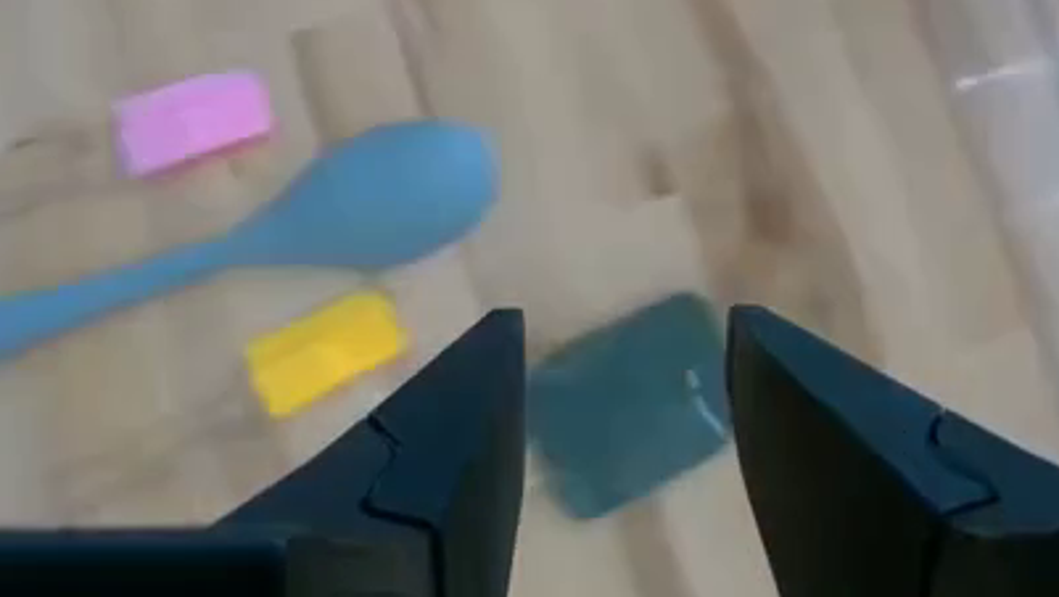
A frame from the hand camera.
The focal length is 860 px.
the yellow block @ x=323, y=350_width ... 3 cm
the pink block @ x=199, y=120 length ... 6 cm
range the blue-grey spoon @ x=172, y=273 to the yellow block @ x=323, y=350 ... 7 cm
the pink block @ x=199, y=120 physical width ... 3 cm
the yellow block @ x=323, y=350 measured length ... 6 cm
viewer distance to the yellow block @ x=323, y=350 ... 33 cm
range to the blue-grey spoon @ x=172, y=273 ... 33 cm
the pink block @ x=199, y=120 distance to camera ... 34 cm
